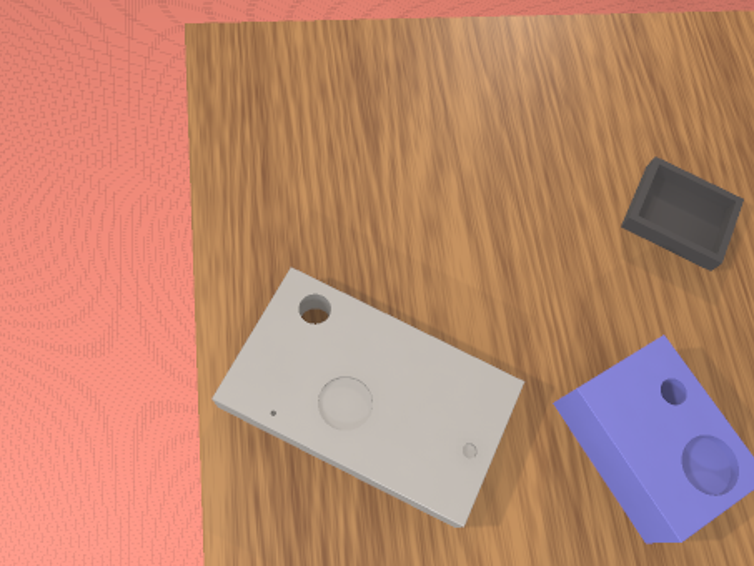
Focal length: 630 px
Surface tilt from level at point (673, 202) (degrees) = 0
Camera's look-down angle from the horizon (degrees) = 67
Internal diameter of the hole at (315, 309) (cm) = 2.5
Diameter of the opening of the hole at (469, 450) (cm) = 1.1
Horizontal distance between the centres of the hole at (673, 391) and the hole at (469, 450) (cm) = 16.1
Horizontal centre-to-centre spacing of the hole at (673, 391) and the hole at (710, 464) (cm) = 5.8
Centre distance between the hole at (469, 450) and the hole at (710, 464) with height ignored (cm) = 17.5
